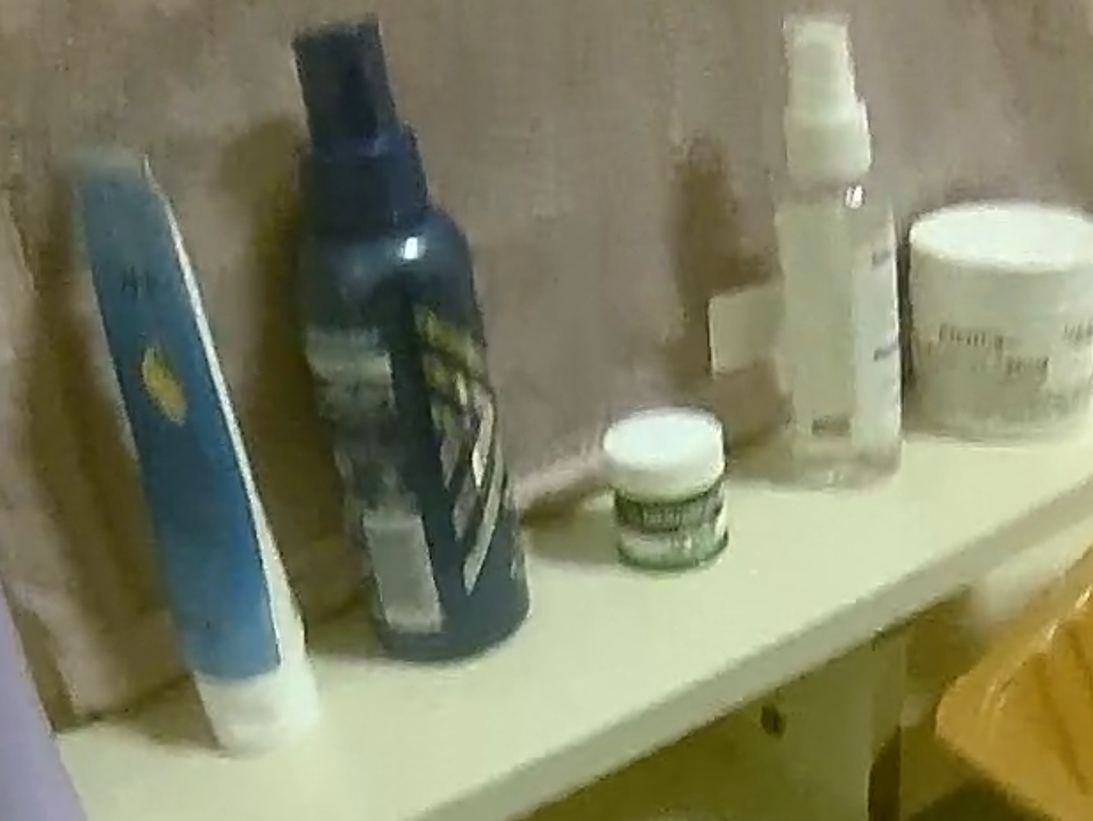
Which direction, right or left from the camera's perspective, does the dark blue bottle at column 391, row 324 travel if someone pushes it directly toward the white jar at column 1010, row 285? right
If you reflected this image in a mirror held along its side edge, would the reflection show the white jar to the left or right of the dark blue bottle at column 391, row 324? left
